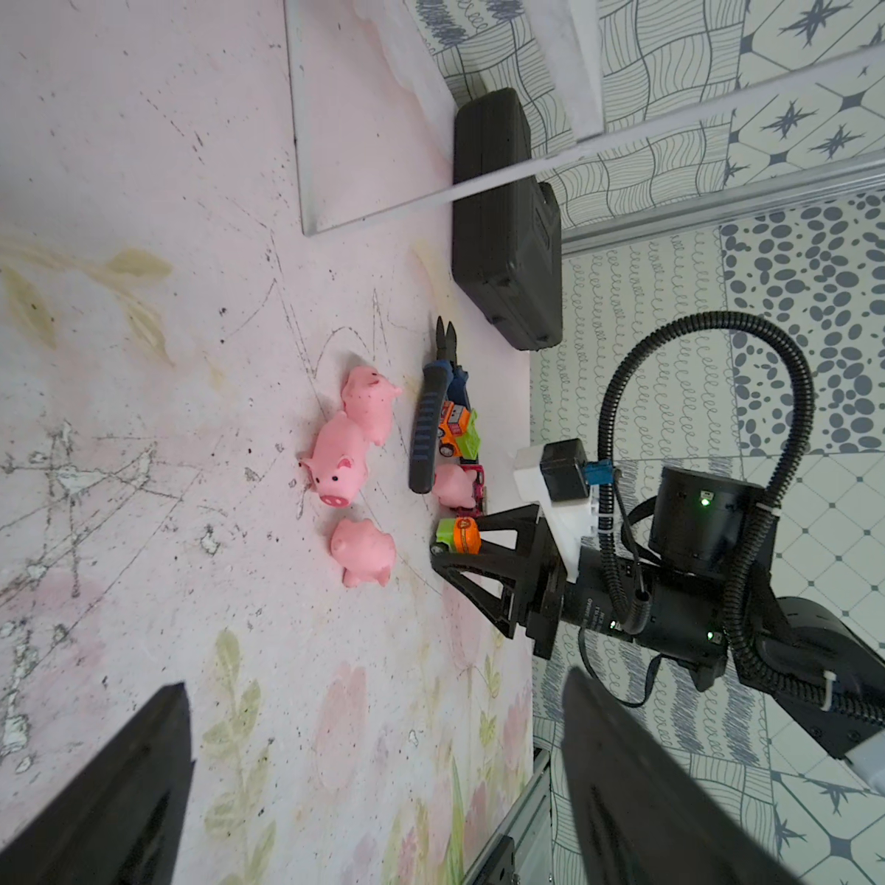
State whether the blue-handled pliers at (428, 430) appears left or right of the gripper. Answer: right
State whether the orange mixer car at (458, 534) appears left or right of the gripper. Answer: right
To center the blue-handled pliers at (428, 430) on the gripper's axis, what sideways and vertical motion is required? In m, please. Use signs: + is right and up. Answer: 0.039, -0.090
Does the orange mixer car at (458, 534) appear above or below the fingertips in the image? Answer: above
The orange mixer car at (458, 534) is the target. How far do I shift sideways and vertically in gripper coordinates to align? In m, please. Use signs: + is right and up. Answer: 0.065, -0.168
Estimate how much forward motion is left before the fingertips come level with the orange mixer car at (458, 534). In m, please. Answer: 0.267
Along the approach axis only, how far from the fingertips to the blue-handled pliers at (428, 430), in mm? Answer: 290
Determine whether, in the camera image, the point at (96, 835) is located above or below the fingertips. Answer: below
